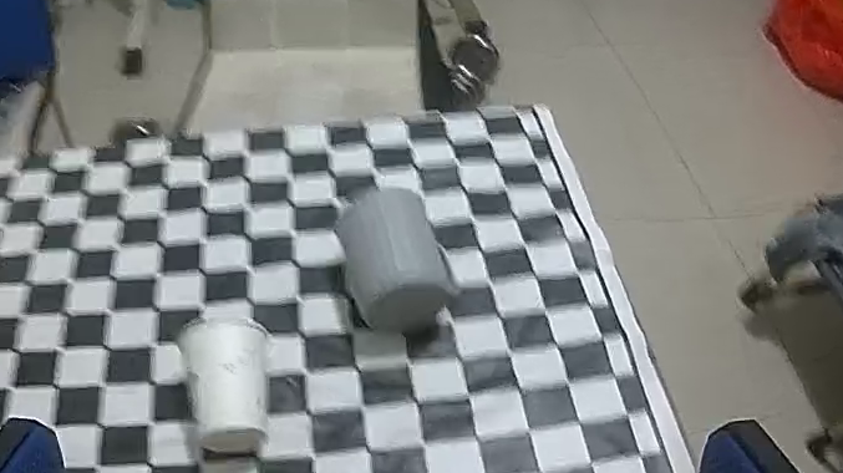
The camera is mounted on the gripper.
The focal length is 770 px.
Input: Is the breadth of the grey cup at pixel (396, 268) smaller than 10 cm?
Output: yes
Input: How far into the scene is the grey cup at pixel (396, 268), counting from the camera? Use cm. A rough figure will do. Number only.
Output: 65
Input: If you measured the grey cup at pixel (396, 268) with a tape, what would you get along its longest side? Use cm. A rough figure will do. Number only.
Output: 13
